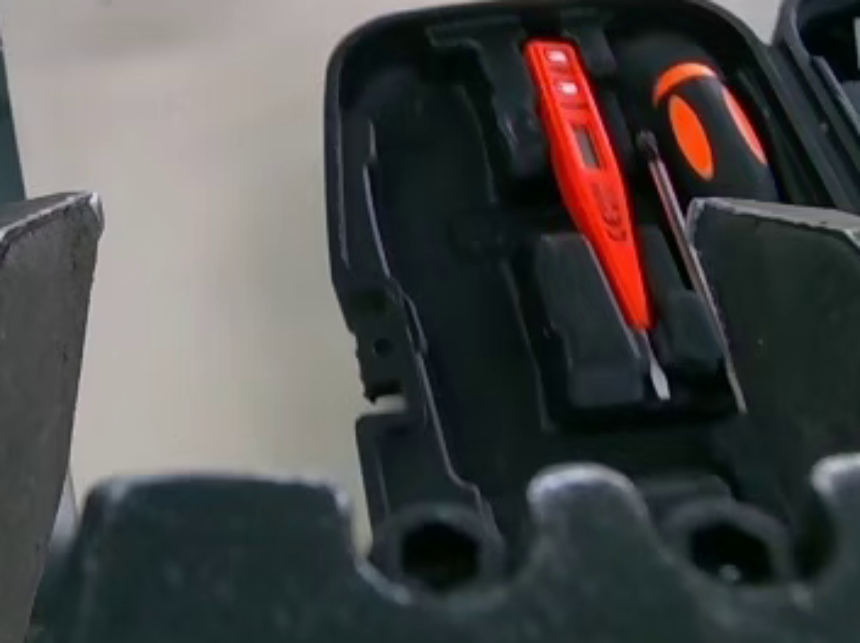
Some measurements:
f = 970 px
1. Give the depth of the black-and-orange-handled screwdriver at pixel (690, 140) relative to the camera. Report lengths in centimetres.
27.7 cm.
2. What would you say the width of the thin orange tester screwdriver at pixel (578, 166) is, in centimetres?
1.9 cm.
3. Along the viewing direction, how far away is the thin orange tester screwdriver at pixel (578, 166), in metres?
0.272 m.
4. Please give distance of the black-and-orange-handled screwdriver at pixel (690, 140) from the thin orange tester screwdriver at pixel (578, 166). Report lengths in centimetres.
3.5 cm.
